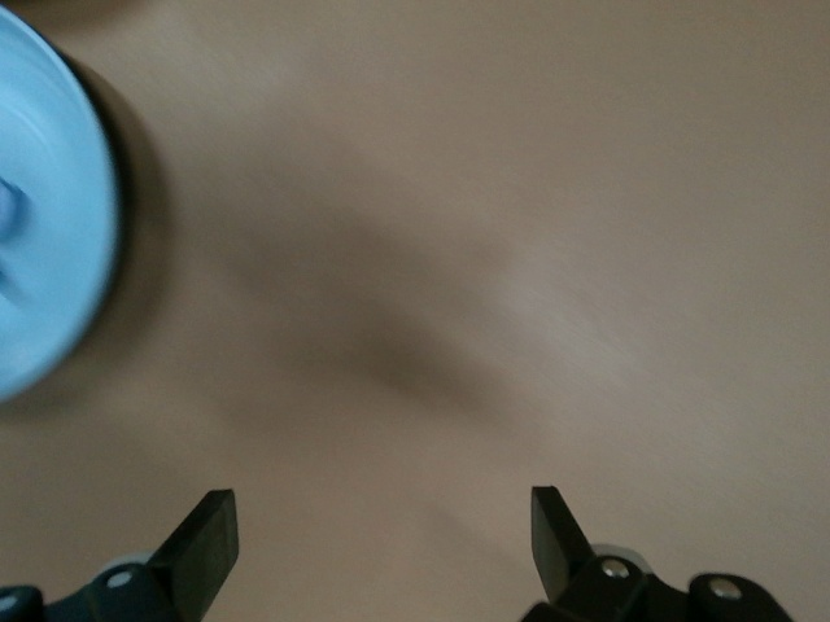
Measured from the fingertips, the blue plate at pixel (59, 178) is 0.225m away.
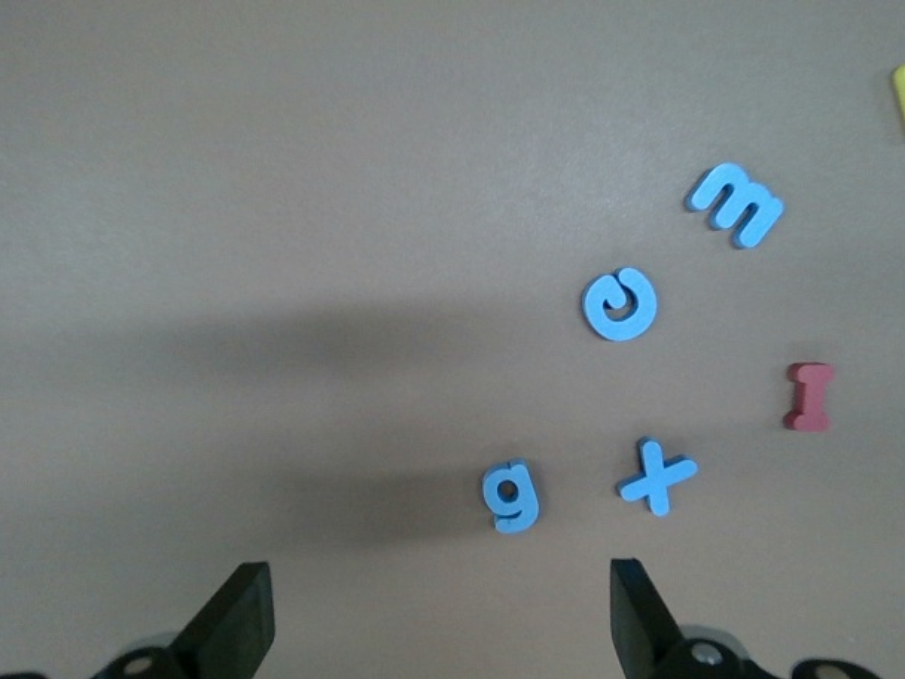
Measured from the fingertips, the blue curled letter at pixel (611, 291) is 0.146m away.
